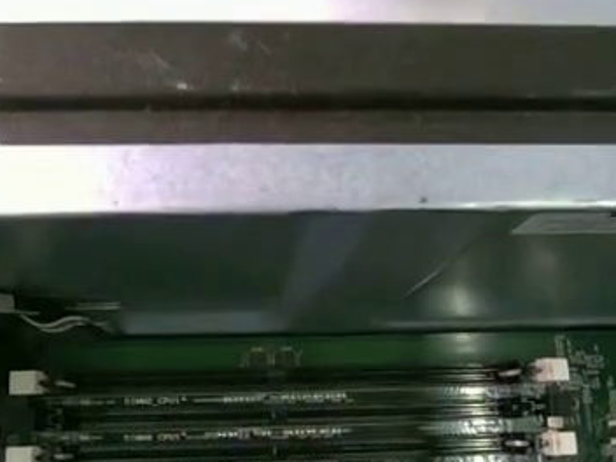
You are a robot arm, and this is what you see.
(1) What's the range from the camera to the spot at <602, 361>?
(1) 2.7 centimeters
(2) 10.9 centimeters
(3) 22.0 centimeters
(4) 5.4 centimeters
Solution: (3) 22.0 centimeters
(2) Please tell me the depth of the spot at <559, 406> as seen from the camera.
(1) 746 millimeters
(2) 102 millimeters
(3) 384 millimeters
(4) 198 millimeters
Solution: (4) 198 millimeters
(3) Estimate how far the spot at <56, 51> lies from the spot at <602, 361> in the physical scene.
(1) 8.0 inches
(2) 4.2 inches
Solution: (1) 8.0 inches
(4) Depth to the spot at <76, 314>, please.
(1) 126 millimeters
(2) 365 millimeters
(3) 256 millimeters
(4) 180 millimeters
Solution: (4) 180 millimeters
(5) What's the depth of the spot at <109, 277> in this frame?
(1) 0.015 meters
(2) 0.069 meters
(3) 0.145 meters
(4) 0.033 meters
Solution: (3) 0.145 meters
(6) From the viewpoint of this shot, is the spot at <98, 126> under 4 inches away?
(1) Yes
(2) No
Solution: (1) Yes
